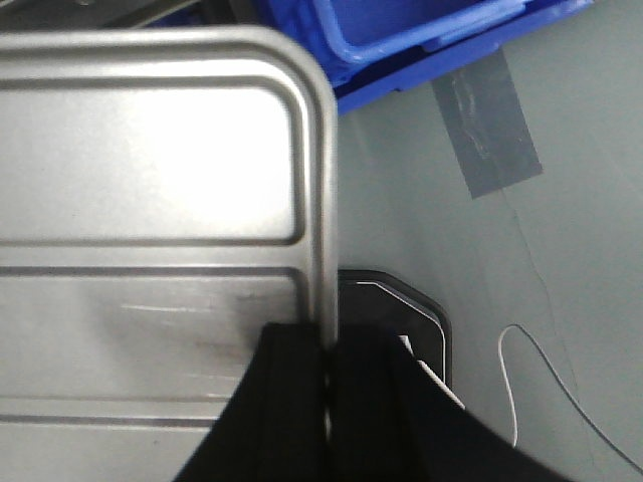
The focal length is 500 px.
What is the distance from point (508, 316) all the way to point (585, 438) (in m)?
0.414

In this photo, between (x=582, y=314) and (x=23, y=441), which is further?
(x=582, y=314)

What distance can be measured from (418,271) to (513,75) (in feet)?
1.341

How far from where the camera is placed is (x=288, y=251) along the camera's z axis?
0.120 metres

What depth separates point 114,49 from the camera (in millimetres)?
112

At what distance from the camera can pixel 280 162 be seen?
115mm

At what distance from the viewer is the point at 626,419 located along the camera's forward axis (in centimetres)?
111.7

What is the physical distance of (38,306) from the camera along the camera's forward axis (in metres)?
0.132

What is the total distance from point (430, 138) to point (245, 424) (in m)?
0.910

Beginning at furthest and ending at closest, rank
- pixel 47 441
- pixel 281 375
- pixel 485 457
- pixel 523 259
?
pixel 523 259
pixel 47 441
pixel 281 375
pixel 485 457

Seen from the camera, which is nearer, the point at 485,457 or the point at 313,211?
the point at 485,457

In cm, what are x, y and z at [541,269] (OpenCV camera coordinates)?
(41.5, 8.6, 94.7)

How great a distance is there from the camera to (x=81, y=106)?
116mm

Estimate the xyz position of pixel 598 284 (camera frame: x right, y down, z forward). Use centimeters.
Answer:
(56.5, 12.3, 102.6)

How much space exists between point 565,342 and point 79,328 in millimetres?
1054

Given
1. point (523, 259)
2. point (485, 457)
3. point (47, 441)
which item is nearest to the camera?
point (485, 457)

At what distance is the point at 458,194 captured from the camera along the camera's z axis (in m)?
0.947

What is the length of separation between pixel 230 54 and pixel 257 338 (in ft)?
0.228

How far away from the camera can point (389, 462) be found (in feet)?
0.238

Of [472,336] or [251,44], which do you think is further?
[472,336]

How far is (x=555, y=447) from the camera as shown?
3.517ft

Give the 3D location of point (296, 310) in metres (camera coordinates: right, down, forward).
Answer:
(-0.006, 0.021, 0.124)

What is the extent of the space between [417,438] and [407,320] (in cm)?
93.5
